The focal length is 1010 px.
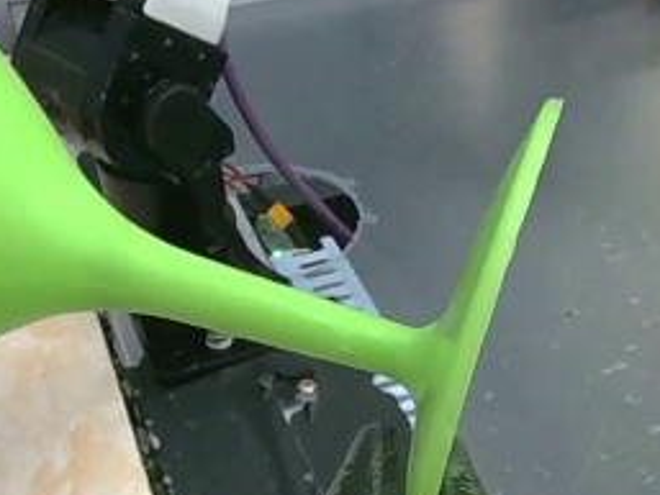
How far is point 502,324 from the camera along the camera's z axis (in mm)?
505

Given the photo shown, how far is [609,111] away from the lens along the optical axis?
2.146 ft

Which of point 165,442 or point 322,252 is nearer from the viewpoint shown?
point 165,442

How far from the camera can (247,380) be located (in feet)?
1.578

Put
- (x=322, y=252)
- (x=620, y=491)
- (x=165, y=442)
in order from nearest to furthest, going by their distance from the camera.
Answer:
(x=620, y=491) → (x=165, y=442) → (x=322, y=252)

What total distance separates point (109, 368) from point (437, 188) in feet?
0.717

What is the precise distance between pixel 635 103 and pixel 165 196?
336mm

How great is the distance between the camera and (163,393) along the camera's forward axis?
47.9 cm

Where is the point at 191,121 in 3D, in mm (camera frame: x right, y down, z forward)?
(-61, -55, 457)

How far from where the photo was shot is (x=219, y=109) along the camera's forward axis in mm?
672

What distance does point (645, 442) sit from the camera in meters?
0.445

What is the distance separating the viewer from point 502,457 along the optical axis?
1.447ft

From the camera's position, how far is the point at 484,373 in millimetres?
481

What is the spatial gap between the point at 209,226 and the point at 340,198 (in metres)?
0.099

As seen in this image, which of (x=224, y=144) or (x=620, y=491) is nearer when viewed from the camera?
(x=620, y=491)

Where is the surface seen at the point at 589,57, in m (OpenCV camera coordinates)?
(0.183, -0.133, 0.706)

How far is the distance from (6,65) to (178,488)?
324 millimetres

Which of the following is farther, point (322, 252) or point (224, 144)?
point (322, 252)

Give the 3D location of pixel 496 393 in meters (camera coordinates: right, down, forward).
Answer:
(0.080, 0.070, 0.470)

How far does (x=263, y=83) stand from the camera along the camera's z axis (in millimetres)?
687

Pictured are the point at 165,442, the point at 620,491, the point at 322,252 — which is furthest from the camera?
the point at 322,252

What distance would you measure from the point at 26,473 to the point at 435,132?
0.326 metres

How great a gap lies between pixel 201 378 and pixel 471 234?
175 millimetres
